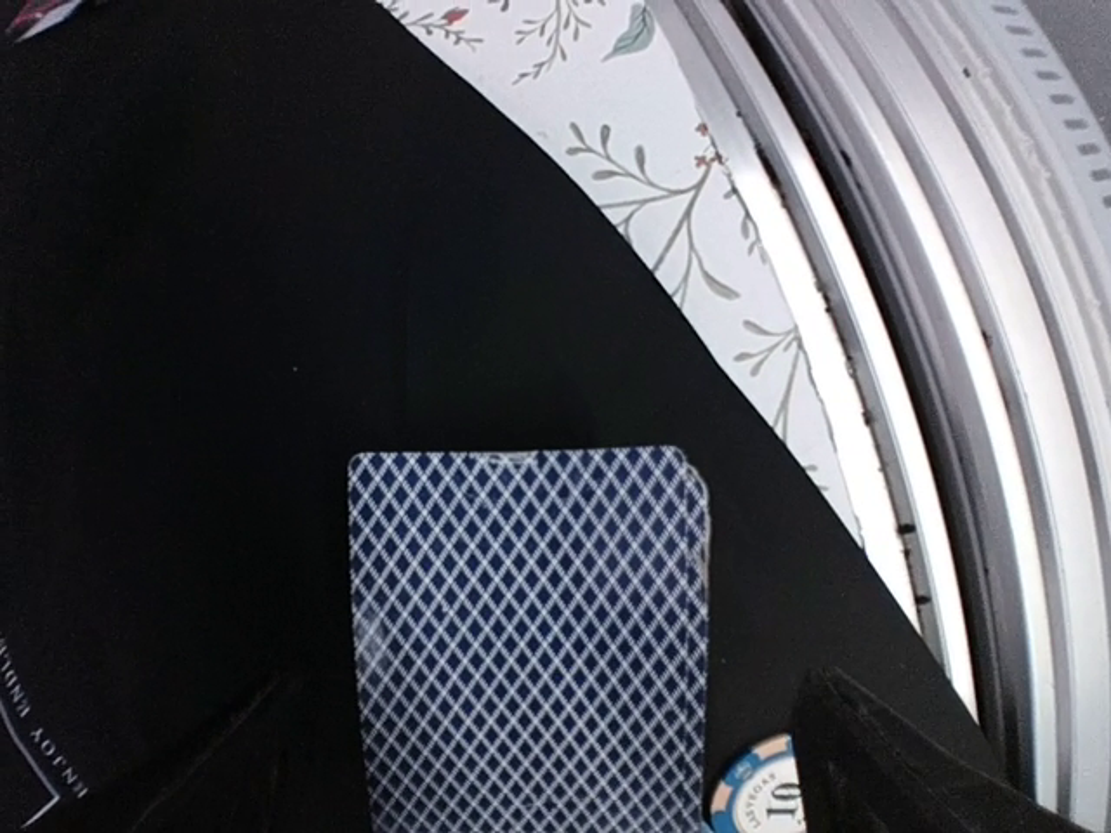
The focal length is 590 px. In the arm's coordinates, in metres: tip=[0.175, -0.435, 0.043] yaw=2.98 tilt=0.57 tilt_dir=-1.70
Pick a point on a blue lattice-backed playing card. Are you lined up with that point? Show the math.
Blue lattice-backed playing card: at (530, 585)
Where the gripper would land: (556, 651)
Gap right in the image ≈ -0.004 m
Gap up in the image ≈ 0.022 m
Image right, in the arm's axes = (cos(yaw), sin(yaw)) = (cos(2.98), sin(2.98)) = (-0.987, 0.161)
Image up, in the arm's axes = (-sin(yaw), cos(yaw)) = (-0.161, -0.987)
Move = gap right · image right + gap up · image up = -0.004 · (-0.987, 0.161) + 0.022 · (-0.161, -0.987) = (0.000, -0.022) m
New position = tip + move = (0.175, -0.435) + (0.000, -0.022) = (0.175, -0.457) m
Distance to move = √(0.000² + (-0.022)²) = 0.022 m
Lined up (within 0.02 m)? 0.022 ≥ 0.02, so no
